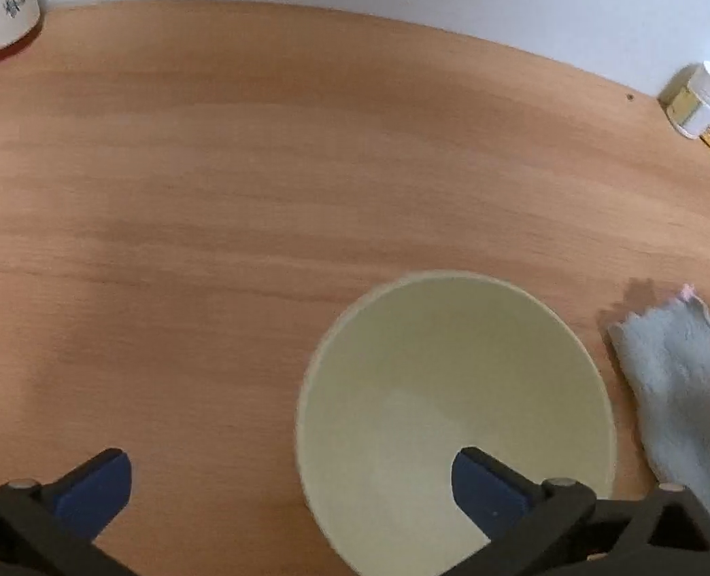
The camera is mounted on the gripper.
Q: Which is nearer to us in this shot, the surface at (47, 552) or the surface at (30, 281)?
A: the surface at (47, 552)
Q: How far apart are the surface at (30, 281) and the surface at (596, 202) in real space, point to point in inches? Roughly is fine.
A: about 13 inches
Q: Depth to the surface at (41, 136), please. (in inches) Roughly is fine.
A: about 10 inches
